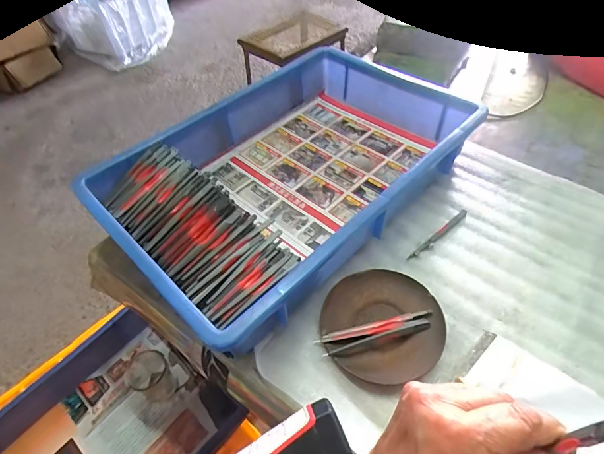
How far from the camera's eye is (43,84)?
1318mm

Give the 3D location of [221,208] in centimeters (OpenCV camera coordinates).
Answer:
(-8.9, -2.0, 41.1)

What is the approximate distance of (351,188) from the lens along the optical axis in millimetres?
495

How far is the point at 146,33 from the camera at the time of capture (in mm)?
1955

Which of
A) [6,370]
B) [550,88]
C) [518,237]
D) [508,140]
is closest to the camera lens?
[518,237]

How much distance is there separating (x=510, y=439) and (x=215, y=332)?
0.673 ft

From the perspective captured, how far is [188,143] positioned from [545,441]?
449 mm

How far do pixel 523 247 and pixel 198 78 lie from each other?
1702 mm

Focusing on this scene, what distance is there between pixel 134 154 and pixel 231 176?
12.8cm

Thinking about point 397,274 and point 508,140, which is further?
point 508,140

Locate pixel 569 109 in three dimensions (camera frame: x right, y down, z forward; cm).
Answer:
(41.6, -18.2, 58.0)

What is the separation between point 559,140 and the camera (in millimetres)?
536

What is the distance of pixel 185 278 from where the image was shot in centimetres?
38.9

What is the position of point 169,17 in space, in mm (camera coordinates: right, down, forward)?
(-724, -1146, 2039)

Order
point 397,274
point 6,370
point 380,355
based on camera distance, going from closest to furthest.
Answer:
point 380,355 < point 397,274 < point 6,370

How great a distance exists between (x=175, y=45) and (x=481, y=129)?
184.3 cm

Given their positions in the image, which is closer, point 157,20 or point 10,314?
point 10,314

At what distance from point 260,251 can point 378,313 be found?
13.8 cm

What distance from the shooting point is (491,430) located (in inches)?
7.04

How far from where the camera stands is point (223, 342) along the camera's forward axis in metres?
0.29

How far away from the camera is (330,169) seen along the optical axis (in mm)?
519

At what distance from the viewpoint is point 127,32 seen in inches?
74.69

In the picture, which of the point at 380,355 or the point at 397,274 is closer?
the point at 380,355
